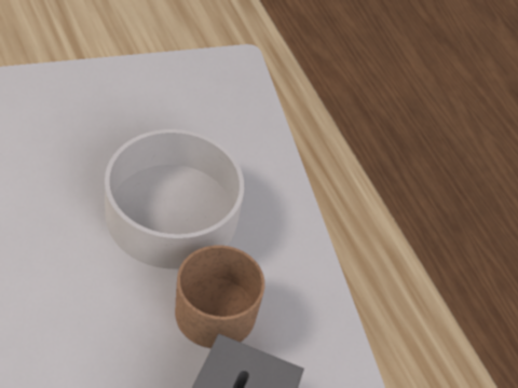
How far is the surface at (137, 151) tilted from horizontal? 89 degrees.
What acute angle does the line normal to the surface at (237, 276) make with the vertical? 88 degrees.
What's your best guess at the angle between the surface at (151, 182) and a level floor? 0 degrees.
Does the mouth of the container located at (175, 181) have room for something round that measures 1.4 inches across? Yes.
